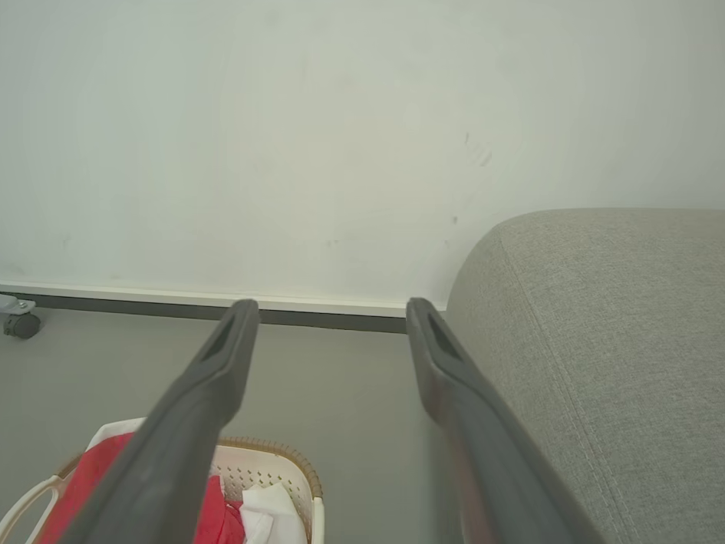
Does the point at column 163, row 192 appear deeper in the image than the point at column 698, row 321?

Yes

Give me the range from the camera to the point at column 482, row 267. (Unit: centimetres) Leave out the unit.

42.6

What depth would a depth sensor at the camera report for the point at column 406, row 473? (Unit: centimetres) Leave out the unit.

51.8

